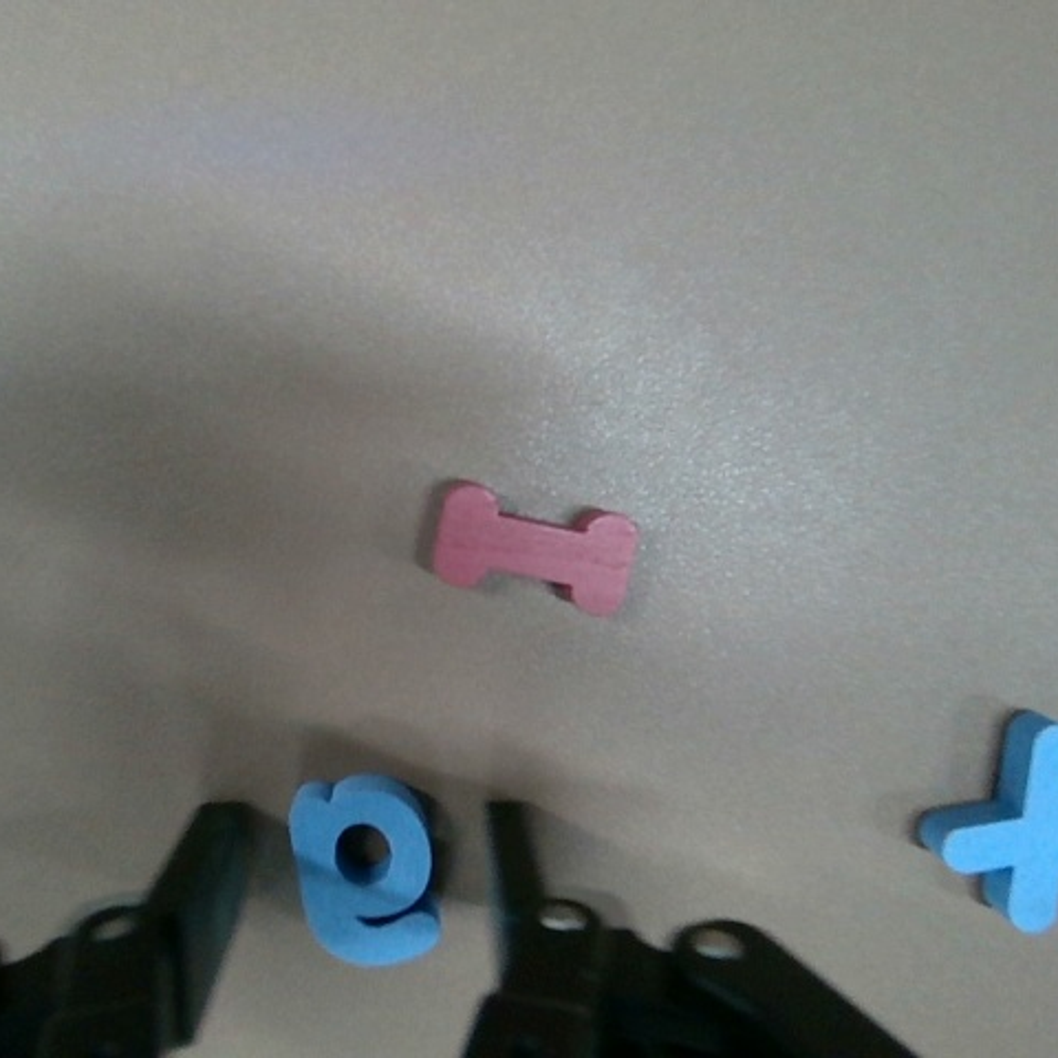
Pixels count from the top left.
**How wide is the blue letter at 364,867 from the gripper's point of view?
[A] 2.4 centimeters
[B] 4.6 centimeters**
[A]

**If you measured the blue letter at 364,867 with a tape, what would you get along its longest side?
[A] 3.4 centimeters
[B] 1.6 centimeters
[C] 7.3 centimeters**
[A]

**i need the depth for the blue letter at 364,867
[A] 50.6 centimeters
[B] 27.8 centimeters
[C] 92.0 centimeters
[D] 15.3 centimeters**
[D]

